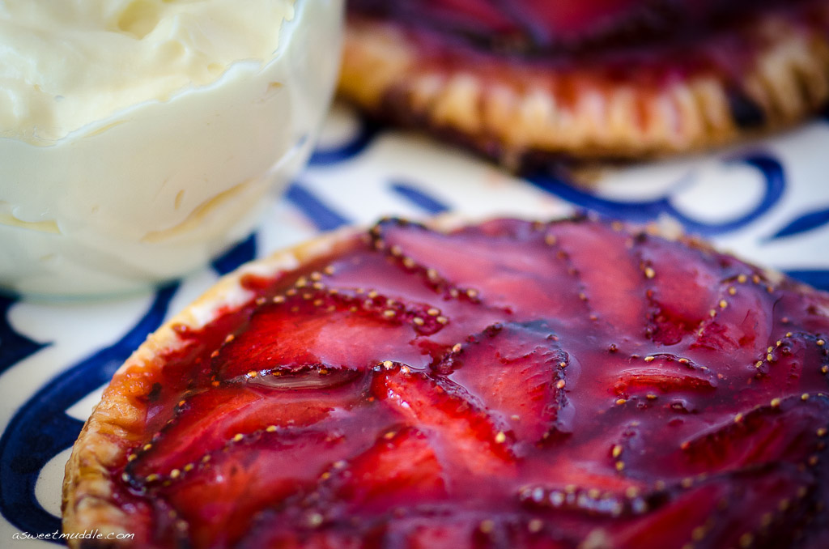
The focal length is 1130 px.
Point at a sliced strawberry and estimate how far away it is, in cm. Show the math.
Location: (242, 417)
Endpoints: (129, 464), (365, 377)
Apparent size = sqrt((365 - 129)**2 + (464 - 377)**2) = 252 px
Real size ~ 3.2 cm
Distance from the camera = focal length * real size / apparent size = 1130 * 3.2 / 252 = 14.3 cm
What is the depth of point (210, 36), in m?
0.154
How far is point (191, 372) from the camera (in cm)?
15.4
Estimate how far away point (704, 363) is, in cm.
14.8
